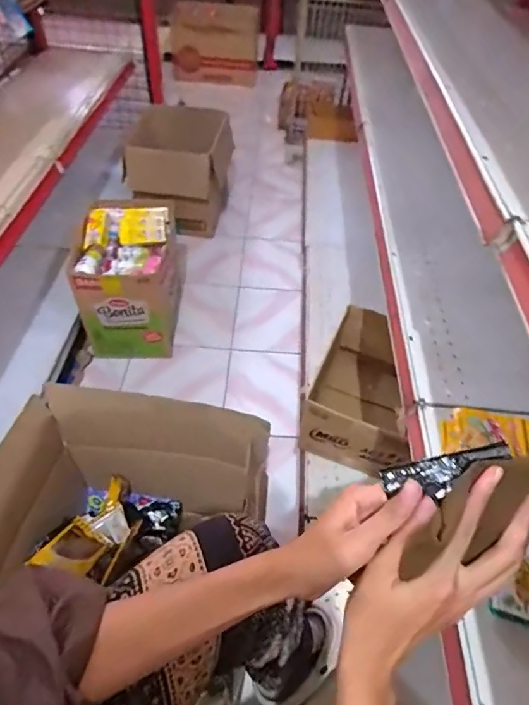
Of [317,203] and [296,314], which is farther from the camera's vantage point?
[317,203]

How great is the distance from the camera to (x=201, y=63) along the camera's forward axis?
2.523 metres

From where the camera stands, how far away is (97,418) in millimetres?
857

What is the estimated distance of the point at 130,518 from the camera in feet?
3.266

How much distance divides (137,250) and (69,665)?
1.027 m

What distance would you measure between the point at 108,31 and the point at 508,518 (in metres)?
2.067

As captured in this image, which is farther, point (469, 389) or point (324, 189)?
point (324, 189)

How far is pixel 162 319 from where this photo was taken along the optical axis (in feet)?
4.143

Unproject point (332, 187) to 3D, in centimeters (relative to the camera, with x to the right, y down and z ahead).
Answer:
(23.8, -57.5, 161.8)

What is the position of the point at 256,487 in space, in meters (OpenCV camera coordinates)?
(-0.015, 0.244, 0.838)

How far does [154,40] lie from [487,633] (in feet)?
6.940

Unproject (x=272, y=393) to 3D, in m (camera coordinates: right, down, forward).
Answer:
(0.024, 0.117, 1.316)

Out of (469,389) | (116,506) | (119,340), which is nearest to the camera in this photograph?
(469,389)

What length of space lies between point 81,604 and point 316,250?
1.331 m

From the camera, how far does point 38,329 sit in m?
1.319

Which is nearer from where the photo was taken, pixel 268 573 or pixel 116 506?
pixel 268 573

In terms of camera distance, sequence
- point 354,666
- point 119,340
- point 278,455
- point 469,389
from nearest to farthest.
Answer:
point 354,666
point 469,389
point 278,455
point 119,340

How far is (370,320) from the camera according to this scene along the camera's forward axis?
1074 millimetres

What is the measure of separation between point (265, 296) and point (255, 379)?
0.320m

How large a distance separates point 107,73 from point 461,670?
188.6cm

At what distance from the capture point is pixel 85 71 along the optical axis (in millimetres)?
1656

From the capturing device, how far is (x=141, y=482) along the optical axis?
39.08 inches

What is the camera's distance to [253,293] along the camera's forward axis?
1549 millimetres
